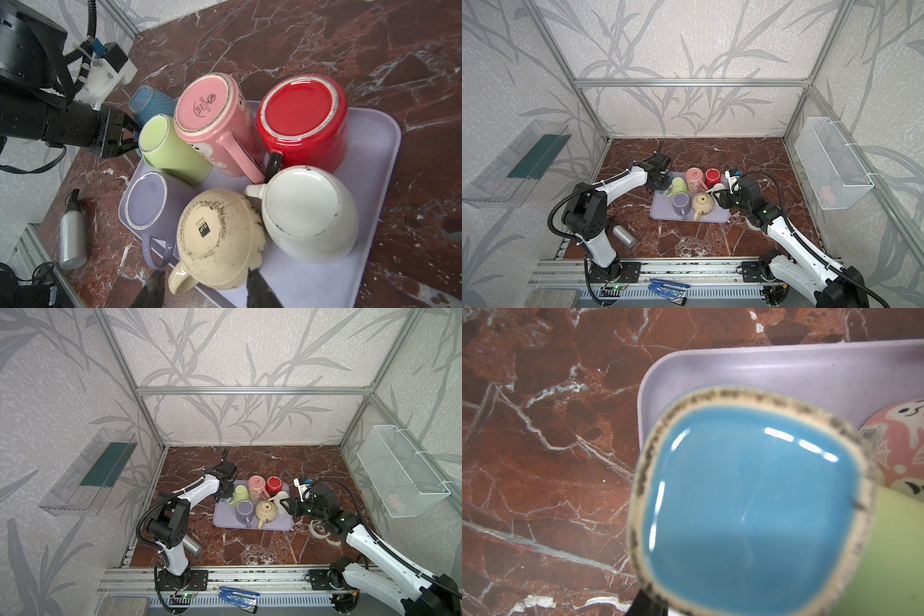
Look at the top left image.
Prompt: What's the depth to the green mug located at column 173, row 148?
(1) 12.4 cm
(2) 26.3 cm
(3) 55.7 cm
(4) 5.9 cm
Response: (2)

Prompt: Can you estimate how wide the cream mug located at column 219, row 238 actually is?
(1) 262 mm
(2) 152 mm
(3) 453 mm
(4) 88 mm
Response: (4)

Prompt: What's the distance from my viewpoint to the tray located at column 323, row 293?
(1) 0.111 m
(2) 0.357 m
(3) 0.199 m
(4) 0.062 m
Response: (3)

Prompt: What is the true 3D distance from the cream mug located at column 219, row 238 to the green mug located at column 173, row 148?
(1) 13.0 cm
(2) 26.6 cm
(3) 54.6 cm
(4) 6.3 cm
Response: (1)

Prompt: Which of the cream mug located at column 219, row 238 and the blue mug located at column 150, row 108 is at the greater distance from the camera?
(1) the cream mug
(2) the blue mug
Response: (2)

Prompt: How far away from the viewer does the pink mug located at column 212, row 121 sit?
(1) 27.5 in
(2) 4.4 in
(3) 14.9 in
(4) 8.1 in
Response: (4)

